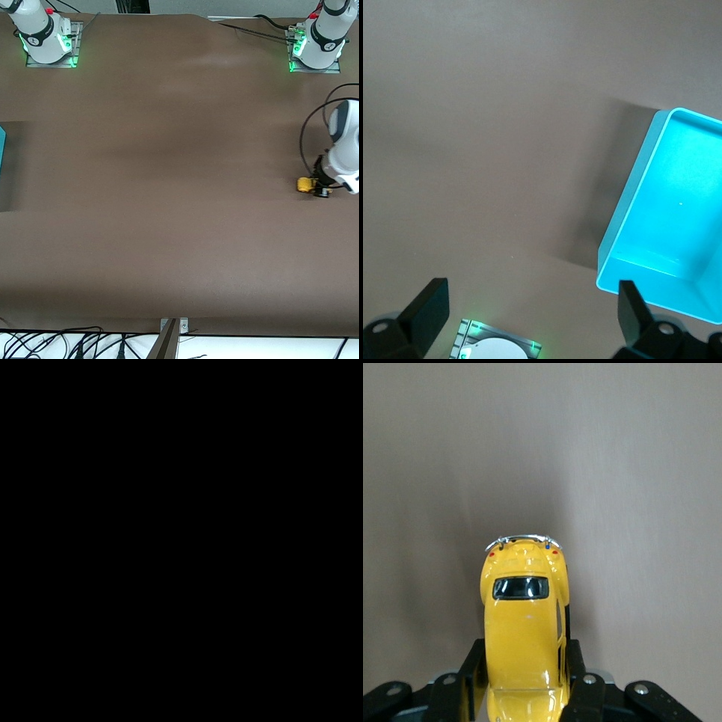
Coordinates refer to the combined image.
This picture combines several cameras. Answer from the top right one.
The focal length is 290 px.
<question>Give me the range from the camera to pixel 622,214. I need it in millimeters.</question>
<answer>471 millimeters</answer>
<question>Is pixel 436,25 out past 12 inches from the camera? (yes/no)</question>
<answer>yes</answer>
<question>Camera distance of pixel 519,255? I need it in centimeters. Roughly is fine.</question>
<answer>61 centimeters</answer>
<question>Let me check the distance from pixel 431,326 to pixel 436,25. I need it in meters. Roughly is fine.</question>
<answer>0.50 meters</answer>
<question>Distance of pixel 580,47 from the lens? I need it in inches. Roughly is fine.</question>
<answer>19 inches</answer>
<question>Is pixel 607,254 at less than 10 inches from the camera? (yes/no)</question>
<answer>no</answer>
